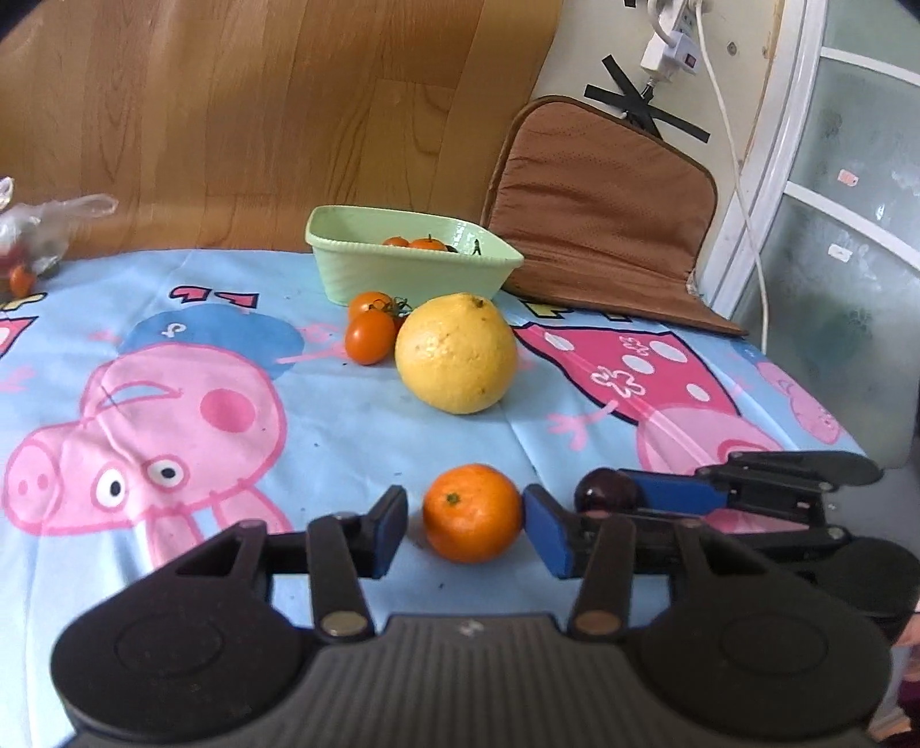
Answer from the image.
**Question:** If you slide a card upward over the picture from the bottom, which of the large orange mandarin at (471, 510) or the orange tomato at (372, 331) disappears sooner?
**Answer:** The large orange mandarin.

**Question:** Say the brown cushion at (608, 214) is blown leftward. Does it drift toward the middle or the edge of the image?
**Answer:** The middle.

